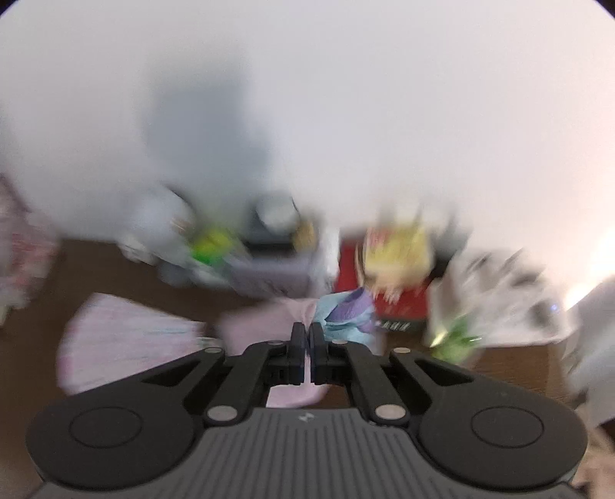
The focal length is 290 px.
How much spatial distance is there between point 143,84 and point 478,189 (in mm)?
383

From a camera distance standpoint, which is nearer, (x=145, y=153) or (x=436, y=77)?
(x=436, y=77)

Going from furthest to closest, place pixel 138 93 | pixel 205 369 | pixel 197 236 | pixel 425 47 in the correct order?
pixel 197 236 > pixel 138 93 > pixel 425 47 > pixel 205 369

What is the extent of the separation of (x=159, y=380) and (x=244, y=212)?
31.3cm

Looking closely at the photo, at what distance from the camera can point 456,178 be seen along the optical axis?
25.7 cm

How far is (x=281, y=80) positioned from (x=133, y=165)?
0.250 m

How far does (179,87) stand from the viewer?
23.6 cm

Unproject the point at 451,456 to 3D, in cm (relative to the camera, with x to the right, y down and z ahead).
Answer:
(2.6, 3.6, 3.9)

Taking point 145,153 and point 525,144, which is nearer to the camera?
point 525,144

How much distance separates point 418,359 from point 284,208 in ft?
0.776

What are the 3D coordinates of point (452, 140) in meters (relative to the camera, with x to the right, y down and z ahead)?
(0.135, -0.115, 0.228)

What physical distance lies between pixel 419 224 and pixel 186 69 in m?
0.297

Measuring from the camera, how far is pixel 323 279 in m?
0.305

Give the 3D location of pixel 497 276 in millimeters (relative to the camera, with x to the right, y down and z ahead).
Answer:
(164, 12, 209)

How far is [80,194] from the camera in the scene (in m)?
0.399

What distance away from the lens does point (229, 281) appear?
0.336 metres

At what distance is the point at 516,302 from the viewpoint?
0.257 meters

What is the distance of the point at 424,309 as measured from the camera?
271 mm

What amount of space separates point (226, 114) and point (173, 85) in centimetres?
7.1

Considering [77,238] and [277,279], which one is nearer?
[277,279]

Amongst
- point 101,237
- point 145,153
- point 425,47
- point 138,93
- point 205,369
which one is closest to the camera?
point 205,369

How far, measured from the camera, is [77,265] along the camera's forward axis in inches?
16.35

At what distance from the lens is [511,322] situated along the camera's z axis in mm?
245
